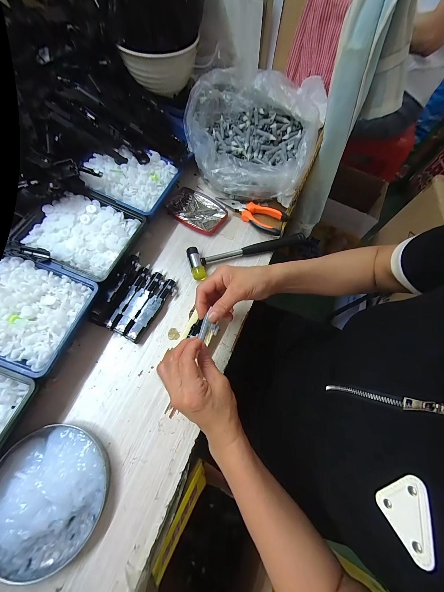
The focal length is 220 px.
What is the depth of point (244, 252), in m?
0.407
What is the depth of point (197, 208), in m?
0.449
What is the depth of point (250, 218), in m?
0.436
